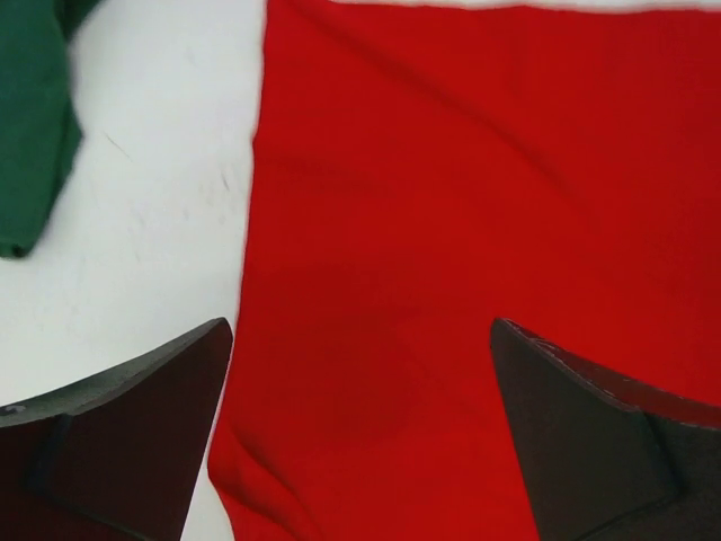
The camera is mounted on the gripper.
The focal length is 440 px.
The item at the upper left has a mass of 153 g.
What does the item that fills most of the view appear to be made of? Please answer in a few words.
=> Fabric
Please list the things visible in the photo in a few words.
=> Red cloth, green cloth, white surface, two dark gripper jaws
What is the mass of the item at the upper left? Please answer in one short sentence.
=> The item at the upper left has a mass of 153 g.
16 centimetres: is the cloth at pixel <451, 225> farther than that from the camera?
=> yes
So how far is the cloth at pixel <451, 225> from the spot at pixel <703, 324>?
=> 16.8 centimetres
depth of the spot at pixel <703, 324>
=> 27.2 centimetres
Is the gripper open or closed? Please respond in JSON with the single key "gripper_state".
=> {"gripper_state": "open"}
